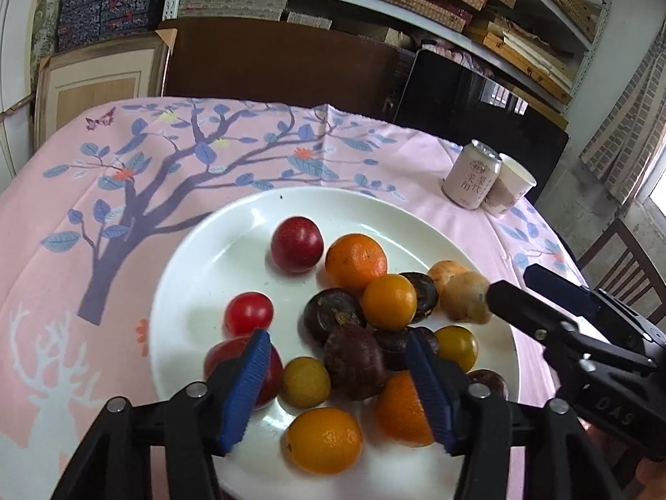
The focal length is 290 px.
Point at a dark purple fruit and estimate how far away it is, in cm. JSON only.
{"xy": [332, 309], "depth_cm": 17.5}
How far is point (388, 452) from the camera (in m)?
0.143
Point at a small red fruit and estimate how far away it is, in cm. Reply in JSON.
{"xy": [295, 241], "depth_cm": 19.4}
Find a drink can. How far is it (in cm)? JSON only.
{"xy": [475, 171], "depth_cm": 34.6}
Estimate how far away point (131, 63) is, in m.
0.610
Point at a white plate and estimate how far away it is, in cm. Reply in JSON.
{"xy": [397, 486], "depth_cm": 12.6}
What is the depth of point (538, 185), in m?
1.221
